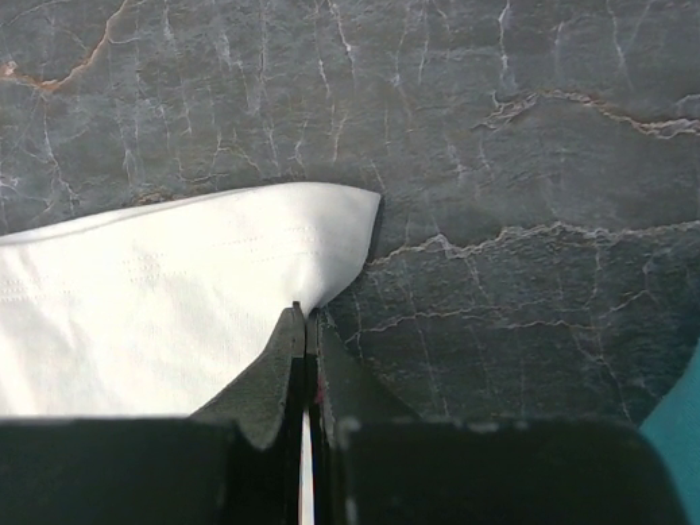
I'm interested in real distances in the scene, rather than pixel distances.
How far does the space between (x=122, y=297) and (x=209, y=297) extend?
36mm

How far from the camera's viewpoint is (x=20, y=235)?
195 mm

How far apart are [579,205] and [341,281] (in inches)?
2.55

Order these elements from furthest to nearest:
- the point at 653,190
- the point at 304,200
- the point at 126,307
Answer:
the point at 126,307
the point at 304,200
the point at 653,190

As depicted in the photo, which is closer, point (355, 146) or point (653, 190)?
point (653, 190)

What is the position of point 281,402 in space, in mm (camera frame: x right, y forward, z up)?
(-11, 84, -22)

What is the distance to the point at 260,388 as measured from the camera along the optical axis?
9.0cm

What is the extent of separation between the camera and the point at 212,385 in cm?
16.3

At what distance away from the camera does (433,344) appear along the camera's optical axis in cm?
14.4

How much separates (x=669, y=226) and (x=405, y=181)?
65 mm

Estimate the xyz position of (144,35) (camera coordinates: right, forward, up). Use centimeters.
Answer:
(-7.3, 18.1, 8.1)

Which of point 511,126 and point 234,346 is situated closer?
point 511,126

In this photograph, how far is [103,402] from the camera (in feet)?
0.579

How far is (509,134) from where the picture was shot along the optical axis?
14.0 cm

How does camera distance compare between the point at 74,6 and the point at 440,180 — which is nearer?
the point at 440,180

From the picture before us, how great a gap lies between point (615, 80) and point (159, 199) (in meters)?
0.139

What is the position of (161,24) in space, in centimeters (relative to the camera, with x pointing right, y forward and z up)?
(-6.6, 17.9, 8.4)

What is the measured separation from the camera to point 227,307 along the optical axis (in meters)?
0.162

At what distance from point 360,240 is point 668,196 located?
0.076m

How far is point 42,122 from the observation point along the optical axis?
0.642 feet

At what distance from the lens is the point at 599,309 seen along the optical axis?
0.132 m

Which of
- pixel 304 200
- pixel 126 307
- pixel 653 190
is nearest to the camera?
pixel 653 190

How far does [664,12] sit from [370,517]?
145mm
